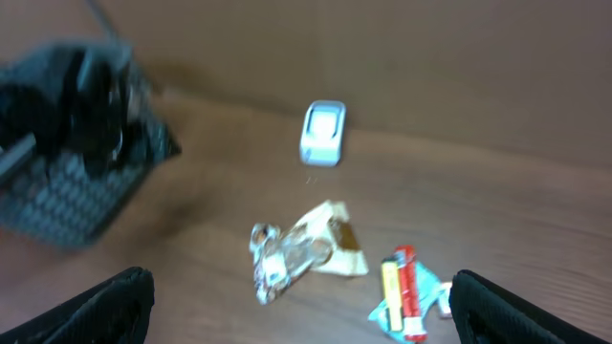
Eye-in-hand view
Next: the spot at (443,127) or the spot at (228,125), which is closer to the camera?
The spot at (443,127).
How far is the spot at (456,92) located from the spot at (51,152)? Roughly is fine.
69 cm.
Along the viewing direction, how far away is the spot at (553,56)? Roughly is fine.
51 cm.
